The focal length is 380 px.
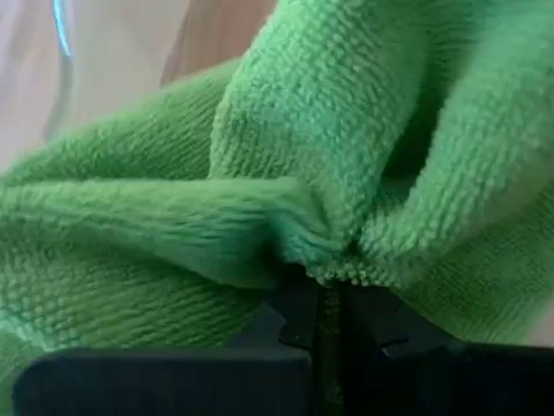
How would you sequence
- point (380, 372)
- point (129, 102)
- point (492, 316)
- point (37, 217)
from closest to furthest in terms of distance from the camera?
point (380, 372) → point (37, 217) → point (492, 316) → point (129, 102)

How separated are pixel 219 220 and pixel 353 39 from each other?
0.050 metres

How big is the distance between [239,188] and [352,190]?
1.04 inches

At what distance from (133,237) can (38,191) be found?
0.076 ft

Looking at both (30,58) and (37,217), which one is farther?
(30,58)

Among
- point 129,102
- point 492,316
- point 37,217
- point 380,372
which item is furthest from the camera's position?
point 129,102

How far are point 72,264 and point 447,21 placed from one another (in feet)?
0.347

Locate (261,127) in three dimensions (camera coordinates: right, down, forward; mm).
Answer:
(-4, -20, 92)

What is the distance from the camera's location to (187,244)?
0.083 metres

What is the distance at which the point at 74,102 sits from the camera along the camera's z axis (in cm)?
18.2

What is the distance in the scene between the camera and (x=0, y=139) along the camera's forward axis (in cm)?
18.3

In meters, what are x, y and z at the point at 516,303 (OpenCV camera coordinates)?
(0.070, 0.028, 0.105)

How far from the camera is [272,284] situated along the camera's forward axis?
0.311 ft

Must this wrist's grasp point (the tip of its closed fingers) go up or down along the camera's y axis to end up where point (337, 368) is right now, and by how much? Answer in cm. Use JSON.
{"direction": "down", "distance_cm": 1.7}

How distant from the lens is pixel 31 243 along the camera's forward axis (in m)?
0.083

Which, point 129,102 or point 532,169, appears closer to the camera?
point 532,169

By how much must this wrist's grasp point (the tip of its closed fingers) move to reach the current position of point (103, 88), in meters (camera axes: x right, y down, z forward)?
(-0.097, -0.077, 0.072)

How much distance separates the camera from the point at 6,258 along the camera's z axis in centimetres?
8.2

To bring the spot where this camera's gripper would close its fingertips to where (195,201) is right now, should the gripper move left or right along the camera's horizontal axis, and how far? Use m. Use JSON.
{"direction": "left", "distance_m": 0.032}

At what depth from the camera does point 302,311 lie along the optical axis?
0.071 metres

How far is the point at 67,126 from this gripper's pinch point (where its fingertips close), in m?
0.148

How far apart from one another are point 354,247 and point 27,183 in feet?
0.257

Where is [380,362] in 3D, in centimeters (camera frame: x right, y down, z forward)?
(1.7, 2.5, 6.0)

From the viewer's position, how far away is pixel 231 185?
8.6 centimetres

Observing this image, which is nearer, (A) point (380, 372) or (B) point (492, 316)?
(A) point (380, 372)

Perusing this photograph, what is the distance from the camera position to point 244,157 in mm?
94

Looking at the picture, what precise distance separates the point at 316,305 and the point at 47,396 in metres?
0.049
